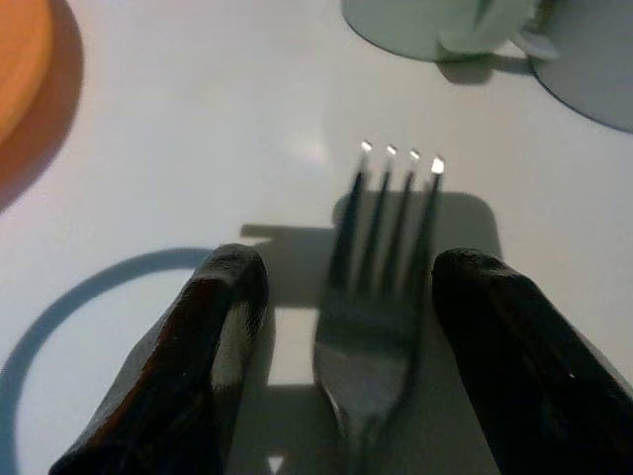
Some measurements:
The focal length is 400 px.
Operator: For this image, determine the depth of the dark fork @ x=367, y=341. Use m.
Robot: Maybe 0.100 meters.
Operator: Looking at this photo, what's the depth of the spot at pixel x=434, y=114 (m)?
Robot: The depth is 0.151 meters.
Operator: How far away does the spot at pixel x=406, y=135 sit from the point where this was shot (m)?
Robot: About 0.143 meters.
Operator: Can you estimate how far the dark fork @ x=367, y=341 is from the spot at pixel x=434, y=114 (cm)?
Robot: Roughly 9.3 centimeters in a straight line.
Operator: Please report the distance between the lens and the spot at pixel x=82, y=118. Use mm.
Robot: It's about 138 millimeters away.
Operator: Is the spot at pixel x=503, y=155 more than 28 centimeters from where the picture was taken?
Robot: No.
